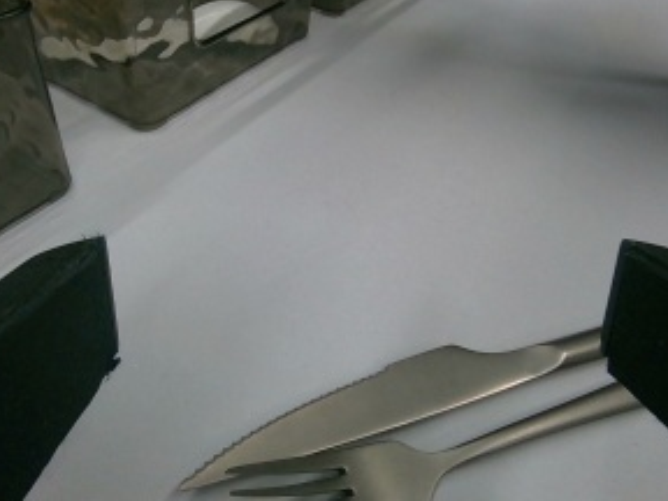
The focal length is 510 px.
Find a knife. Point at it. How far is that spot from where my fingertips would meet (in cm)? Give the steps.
Where the fingertips would meet: pixel (356, 256), depth ≈ 11.4 cm
Knife: pixel (451, 376), depth ≈ 17.3 cm
Ahead = object depth − fingertip depth = 17.3 − 11.4 = 5.9 cm
Right of the fingertips ≈ 3.8 cm
Down from the fingertips ≈ 4.5 cm
Distance = √(ahead² + right² + down²) = √(5.9² + 3.8² + 4.5²) = 8.3 cm
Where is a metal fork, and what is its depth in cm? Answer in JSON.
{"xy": [379, 472], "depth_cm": 14.8}
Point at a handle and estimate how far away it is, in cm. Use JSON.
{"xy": [608, 402], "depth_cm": 17.1}
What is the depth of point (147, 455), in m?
0.145
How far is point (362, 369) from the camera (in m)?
0.172
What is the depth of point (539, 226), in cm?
23.3
